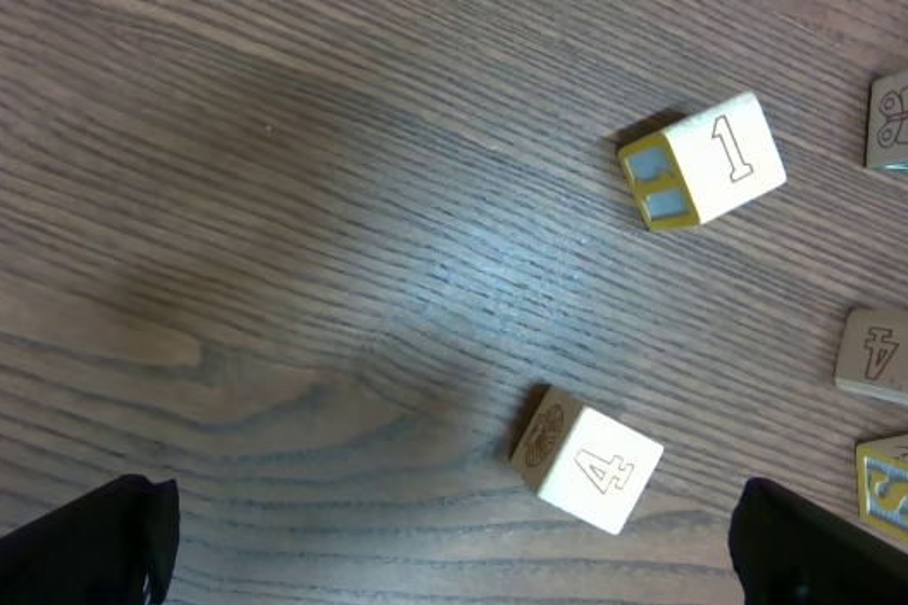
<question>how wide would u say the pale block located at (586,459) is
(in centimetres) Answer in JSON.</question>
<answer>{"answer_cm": 3.8}</answer>
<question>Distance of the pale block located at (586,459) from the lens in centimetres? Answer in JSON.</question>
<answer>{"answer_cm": 16.2}</answer>
